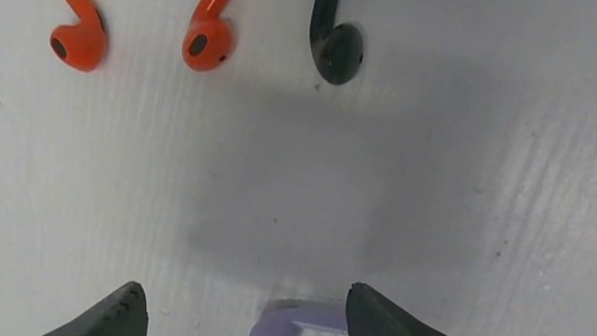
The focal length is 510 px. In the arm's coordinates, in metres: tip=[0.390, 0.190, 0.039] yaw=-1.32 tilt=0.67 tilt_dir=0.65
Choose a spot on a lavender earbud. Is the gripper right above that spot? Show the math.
Lavender earbud: pixel (274, 334)
Spot straight below the gripper: (264, 271)
Error right in the picture ~ 0.004 m
Error up in the picture ~ -0.022 m
Picture right, in the arm's axes = (cos(yaw), sin(yaw)) = (cos(-1.32), sin(-1.32)) = (0.248, -0.969)
Picture up, in the arm's axes = (-sin(yaw), cos(yaw)) = (0.969, 0.248)
Move = error right * picture right + error up * picture up = 0.004 * (0.248, -0.969) + (-0.022) * (0.969, 0.248) = (-0.020, -0.009) m
Target = tip + move = (0.390, 0.190) + (-0.020, -0.009) = (0.370, 0.181) m
Length of the move = sqrt((-0.020)**2 + (-0.009)**2) = 0.022 m
Lined up (within 0.02 m)? 0.022 >= 0.02, so no
